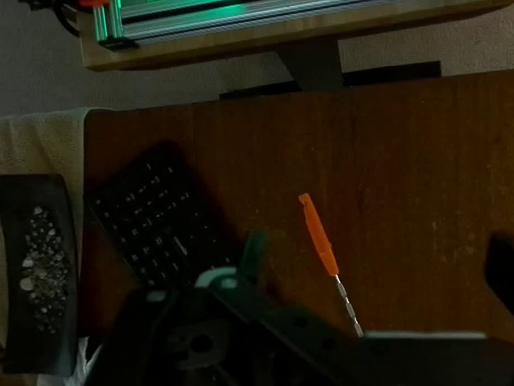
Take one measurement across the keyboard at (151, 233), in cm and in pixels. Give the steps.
Actual span ≈ 13.2 cm
Edge pixels: (121, 255), (207, 196)
Span in the image = √((207 - 121)² + (255 - 196)²) = 104 px
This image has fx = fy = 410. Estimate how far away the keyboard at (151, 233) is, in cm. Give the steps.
Depth = focal length × actual span / span in the image = 410 × 13.2 / 104 = 52.0 cm
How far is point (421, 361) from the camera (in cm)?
8.8
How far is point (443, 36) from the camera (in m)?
1.172
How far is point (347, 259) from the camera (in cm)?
49.3
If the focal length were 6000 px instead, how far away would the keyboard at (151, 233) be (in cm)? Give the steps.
Depth = focal length × actual span / span in the image = 6000 × 13.2 / 104 = 761.5 cm
